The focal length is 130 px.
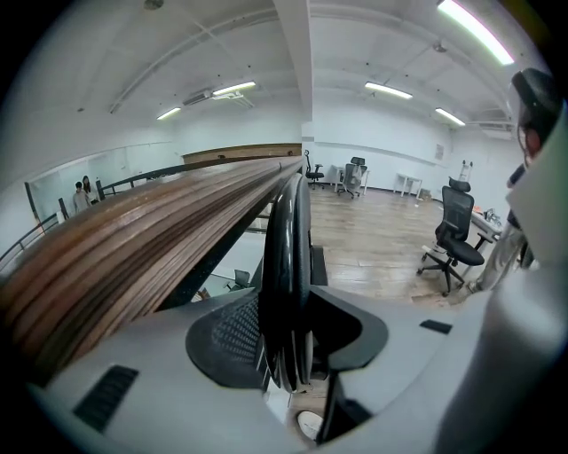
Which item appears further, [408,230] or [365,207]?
[365,207]

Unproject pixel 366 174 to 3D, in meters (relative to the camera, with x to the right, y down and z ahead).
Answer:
(2.515, -1.505, 3.551)

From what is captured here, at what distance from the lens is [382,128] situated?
10.566ft

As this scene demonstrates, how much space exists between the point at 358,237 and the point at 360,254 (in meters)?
0.395

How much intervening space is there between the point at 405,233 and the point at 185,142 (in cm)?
776.0

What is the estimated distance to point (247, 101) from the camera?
3184 millimetres

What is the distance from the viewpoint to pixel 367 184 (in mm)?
4291

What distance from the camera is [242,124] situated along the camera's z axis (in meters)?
3.929

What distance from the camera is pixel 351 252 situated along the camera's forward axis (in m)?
1.494

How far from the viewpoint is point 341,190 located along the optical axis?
12.445 ft

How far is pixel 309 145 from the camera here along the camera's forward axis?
396.1cm

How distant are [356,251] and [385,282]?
50.9 centimetres

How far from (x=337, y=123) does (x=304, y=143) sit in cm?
125.3

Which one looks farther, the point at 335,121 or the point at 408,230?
the point at 335,121

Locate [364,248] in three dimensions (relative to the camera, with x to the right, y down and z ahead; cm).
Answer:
(102.4, 32.2, 154.5)

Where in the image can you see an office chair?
[454, 233]

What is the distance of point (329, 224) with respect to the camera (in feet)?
6.818

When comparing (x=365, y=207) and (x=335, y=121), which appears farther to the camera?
(x=335, y=121)
